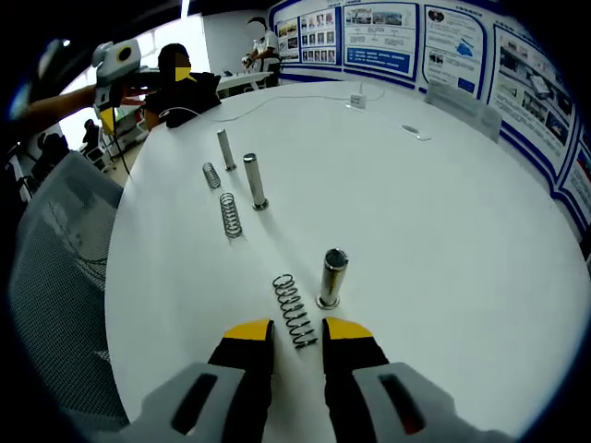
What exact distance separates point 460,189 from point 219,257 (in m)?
0.322

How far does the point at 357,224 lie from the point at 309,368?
0.420 feet

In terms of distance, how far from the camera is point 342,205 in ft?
0.632

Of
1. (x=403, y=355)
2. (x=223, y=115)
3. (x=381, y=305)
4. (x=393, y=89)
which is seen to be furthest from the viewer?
(x=393, y=89)

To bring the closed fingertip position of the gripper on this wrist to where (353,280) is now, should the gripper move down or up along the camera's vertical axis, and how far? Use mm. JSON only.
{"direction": "up", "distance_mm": 23}

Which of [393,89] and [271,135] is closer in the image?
[271,135]

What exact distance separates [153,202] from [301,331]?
0.255 m

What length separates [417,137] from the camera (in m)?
0.321

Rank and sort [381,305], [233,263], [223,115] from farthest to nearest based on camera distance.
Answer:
[223,115] → [233,263] → [381,305]

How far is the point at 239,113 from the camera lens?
442 mm

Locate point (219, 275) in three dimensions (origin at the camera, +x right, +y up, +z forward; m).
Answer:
(-0.065, -0.038, 0.148)

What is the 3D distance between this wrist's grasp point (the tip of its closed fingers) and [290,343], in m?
0.021

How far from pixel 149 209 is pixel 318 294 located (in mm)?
247

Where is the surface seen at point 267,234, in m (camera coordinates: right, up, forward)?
(-0.028, -0.006, 0.173)

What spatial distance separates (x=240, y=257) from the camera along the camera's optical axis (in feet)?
0.521

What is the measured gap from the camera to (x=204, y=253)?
162 millimetres

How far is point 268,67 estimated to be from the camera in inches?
73.94

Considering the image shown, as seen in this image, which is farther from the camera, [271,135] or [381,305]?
[271,135]

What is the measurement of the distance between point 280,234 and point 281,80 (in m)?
4.984

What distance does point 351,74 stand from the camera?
2.091 m

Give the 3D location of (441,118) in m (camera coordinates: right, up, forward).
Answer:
(0.520, 0.400, 0.480)

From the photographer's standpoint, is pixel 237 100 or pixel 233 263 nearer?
pixel 233 263

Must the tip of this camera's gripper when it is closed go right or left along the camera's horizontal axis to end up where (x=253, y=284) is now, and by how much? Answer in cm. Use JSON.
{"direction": "left", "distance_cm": 3.9}

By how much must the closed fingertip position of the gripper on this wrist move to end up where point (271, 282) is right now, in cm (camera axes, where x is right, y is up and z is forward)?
(-2.5, 2.1, 1.7)

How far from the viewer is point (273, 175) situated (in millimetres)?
232

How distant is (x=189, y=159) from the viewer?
29.1 centimetres

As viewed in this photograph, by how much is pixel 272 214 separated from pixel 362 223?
0.283 feet
